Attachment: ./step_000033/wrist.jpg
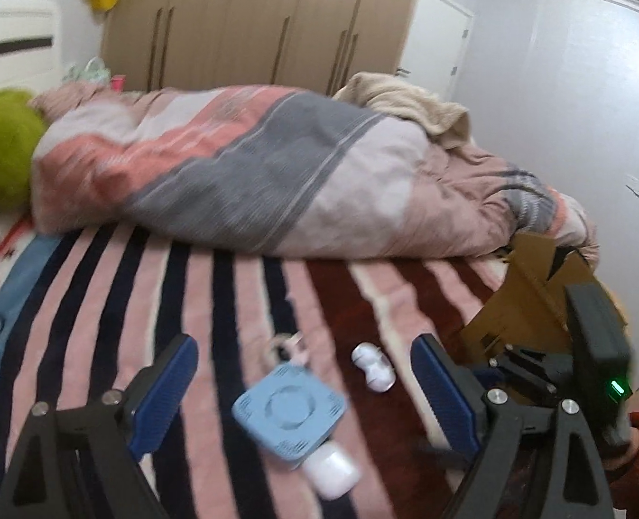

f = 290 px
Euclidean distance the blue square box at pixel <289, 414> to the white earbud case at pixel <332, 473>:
6.9 centimetres.
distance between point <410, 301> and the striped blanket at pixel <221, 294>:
26.6 centimetres.
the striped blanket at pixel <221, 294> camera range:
35.2 centimetres.
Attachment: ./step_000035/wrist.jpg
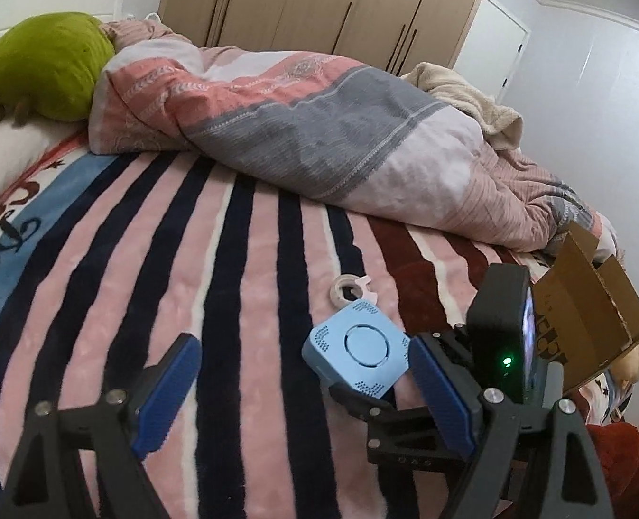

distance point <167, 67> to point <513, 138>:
100.4 centimetres.
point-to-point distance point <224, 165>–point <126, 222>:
20.1 centimetres.
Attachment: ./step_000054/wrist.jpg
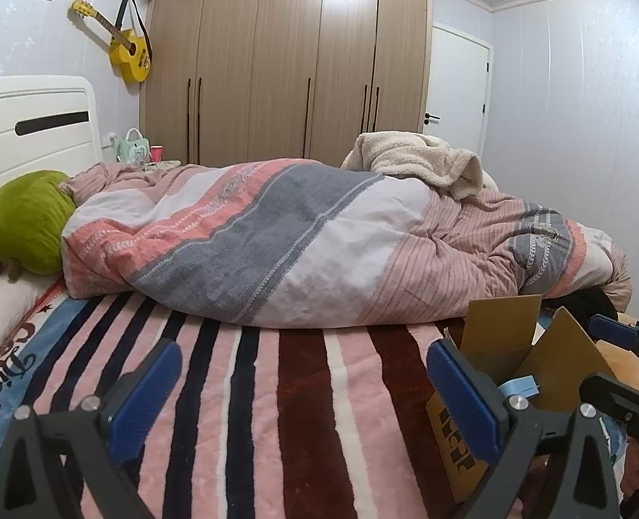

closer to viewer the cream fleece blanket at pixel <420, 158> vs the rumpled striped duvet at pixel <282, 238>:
The rumpled striped duvet.
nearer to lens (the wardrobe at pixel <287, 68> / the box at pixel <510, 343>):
The box.
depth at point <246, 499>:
22.4 centimetres.
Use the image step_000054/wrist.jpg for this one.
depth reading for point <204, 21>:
140.1 centimetres.
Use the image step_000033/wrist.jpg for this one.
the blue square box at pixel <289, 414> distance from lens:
22.5 centimetres.
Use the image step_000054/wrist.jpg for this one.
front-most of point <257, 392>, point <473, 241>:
Point <257, 392>.
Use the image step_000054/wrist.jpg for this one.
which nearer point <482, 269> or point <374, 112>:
Point <482, 269>.
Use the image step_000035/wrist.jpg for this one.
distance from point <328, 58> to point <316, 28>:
138.3 centimetres.
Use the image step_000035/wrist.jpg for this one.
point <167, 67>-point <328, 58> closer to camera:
Point <167, 67>.
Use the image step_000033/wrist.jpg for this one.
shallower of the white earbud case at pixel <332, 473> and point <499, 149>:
The white earbud case at pixel <332, 473>.
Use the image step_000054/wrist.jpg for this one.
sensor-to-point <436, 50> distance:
209.8 centimetres.
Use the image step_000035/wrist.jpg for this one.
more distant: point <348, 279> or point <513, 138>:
Point <513, 138>.
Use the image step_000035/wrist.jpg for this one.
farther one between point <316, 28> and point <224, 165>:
Point <316, 28>.
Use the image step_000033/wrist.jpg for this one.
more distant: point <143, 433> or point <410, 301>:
Point <410, 301>.
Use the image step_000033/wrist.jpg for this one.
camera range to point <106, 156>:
31.3 centimetres.
